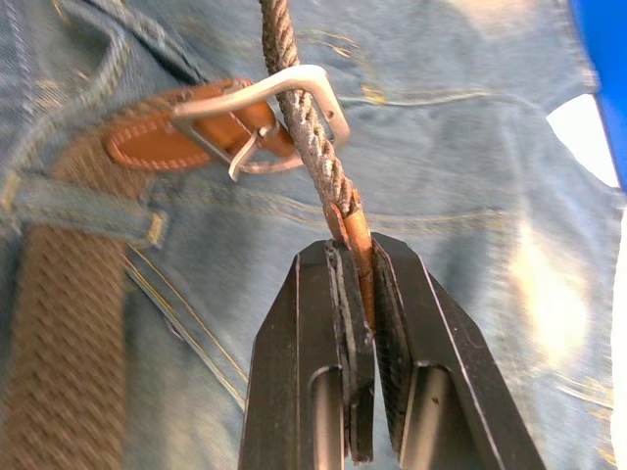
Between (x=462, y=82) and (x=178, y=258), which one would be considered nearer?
(x=178, y=258)

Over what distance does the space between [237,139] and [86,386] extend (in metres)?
0.095

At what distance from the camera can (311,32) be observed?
224mm

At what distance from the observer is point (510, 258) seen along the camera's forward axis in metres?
0.234

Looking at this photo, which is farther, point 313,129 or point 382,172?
point 382,172

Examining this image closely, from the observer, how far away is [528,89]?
31.1 centimetres

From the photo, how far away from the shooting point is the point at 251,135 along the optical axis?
118 millimetres

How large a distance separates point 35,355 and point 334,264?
0.346 feet

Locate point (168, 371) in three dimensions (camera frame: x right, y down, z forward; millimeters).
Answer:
(-62, 60, 163)

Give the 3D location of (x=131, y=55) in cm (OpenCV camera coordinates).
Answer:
(-8.2, -7.9, 17.1)

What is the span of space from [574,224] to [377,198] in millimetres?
193

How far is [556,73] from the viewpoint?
34.3 cm

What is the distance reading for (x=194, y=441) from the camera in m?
0.162

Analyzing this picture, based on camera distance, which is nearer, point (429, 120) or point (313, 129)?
point (313, 129)

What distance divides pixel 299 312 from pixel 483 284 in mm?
180

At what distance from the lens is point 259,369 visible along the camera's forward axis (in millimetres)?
60

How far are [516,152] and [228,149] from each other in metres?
0.211

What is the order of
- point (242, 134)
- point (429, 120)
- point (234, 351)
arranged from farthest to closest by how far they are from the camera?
point (429, 120) > point (234, 351) > point (242, 134)

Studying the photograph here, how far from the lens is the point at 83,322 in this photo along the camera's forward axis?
0.434 ft

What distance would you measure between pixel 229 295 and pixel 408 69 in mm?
179

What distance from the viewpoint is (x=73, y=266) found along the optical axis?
0.446 ft

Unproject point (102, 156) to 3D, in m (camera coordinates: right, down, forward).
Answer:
(-0.082, -0.029, 0.148)

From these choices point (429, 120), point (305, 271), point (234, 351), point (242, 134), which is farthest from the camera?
point (429, 120)
